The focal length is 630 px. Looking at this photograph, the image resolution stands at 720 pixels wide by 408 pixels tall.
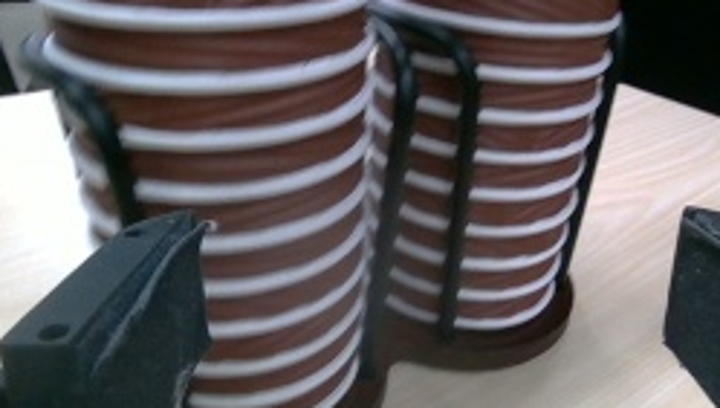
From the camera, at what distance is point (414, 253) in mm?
235

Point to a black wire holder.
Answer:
(391, 192)

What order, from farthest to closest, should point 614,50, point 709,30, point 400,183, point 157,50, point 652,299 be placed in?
1. point 709,30
2. point 652,299
3. point 614,50
4. point 400,183
5. point 157,50

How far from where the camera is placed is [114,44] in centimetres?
13.9

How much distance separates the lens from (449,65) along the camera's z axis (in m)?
0.200

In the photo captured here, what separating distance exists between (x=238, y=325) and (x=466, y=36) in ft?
0.365

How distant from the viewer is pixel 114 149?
0.141 metres

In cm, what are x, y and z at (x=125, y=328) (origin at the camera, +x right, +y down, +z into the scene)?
(-2.7, 1.5, 7.4)

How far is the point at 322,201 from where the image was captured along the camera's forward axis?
0.557 ft

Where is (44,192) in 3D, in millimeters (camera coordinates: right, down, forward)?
(-176, -7, 353)

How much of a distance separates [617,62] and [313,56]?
0.458 ft

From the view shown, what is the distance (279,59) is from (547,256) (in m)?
0.141

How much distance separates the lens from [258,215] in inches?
6.30

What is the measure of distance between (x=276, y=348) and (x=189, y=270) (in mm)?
93

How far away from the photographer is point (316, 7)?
14.5cm

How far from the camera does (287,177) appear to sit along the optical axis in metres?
0.159

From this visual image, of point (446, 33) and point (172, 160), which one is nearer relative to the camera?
point (172, 160)

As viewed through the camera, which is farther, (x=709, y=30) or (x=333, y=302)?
(x=709, y=30)
